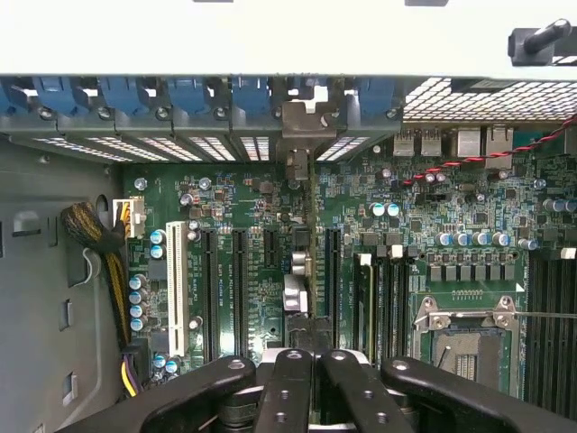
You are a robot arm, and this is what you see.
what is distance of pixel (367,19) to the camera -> 8.5cm
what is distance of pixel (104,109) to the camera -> 12.2cm
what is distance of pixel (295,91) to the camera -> 12.6cm
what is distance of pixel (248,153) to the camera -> 19.0cm
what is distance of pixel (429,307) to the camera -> 24.4cm
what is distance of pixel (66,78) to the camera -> 10.8cm
